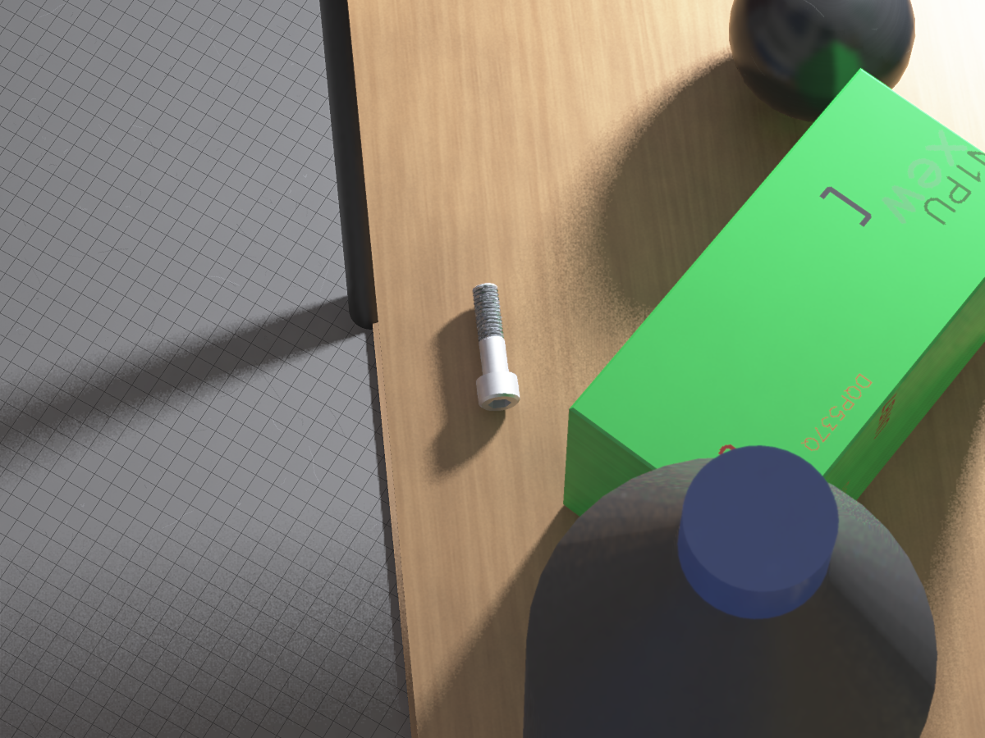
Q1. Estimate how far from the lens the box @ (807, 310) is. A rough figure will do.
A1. 0.9 metres.

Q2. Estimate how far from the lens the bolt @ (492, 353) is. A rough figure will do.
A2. 1.0 metres.

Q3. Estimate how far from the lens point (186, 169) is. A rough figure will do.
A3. 1.3 metres.

